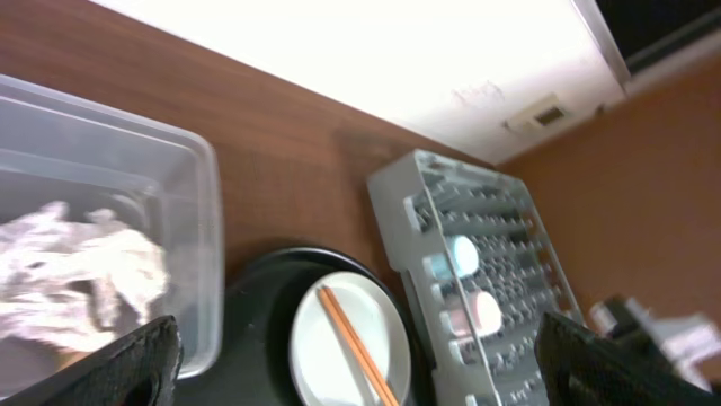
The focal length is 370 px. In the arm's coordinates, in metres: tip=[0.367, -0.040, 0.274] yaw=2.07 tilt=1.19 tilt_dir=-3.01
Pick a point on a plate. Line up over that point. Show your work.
Plate: at (331, 382)
Going straight down, the gripper lands at: (104, 404)
Gap right in the image ~ 0.217 m
Gap up in the image ~ 0.037 m
Image right, in the arm's axes = (cos(yaw), sin(yaw)) = (cos(2.07), sin(2.07)) = (-0.479, 0.878)
Image up, in the arm's axes = (-sin(yaw), cos(yaw)) = (-0.878, -0.479)
Move = gap right * image right + gap up * image up = 0.217 * (-0.479, 0.878) + 0.037 * (-0.878, -0.479) = (-0.136, 0.173) m
New position = tip + move = (0.367, -0.040) + (-0.136, 0.173) = (0.231, 0.133) m
Length of the move = sqrt((-0.136)**2 + 0.173**2) = 0.220 m
Lined up before the move (within 0.02 m)? 0.220 >= 0.02, so no
